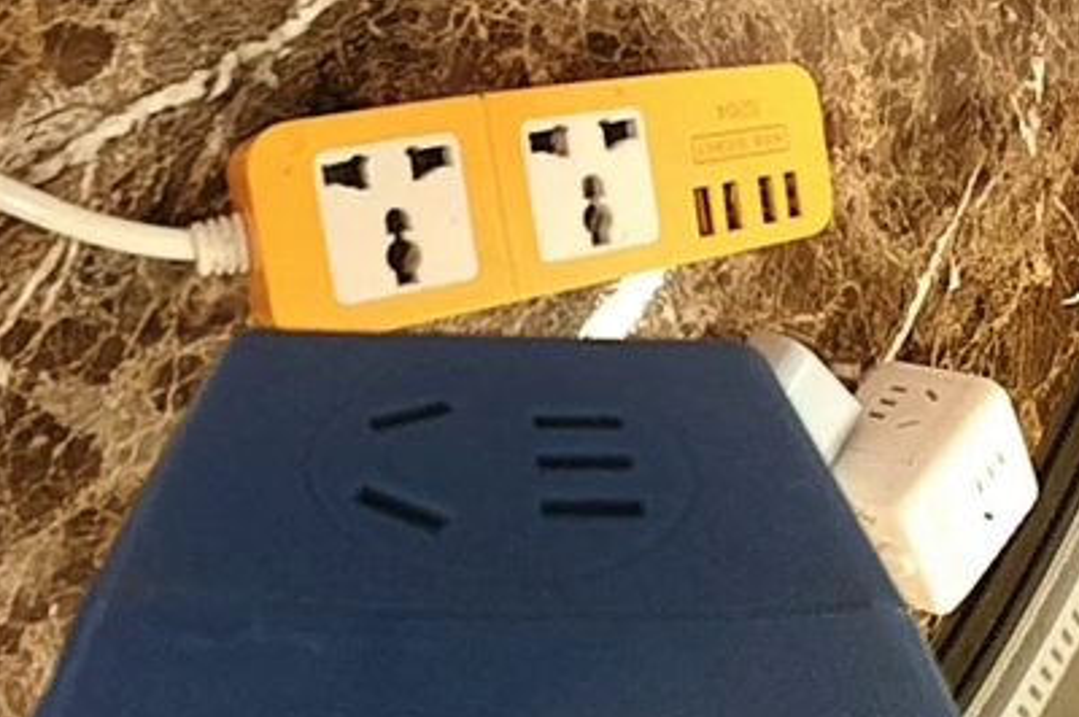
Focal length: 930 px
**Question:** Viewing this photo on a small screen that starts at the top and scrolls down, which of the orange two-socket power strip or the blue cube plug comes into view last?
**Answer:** the blue cube plug

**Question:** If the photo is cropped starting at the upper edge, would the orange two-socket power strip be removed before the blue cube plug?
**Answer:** yes

